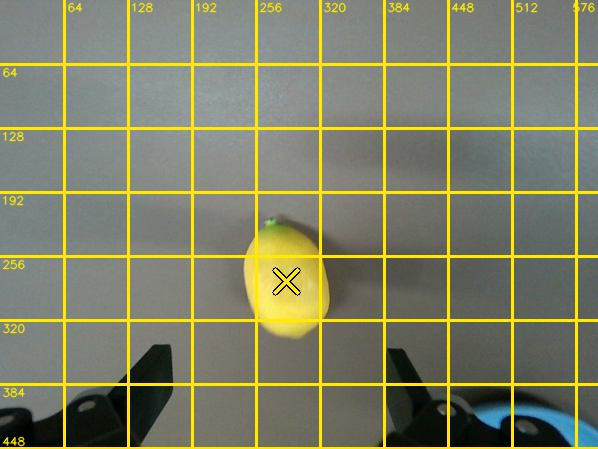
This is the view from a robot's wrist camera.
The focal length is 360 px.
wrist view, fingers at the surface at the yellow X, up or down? up
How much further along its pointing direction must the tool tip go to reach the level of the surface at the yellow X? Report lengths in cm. 9.5 cm
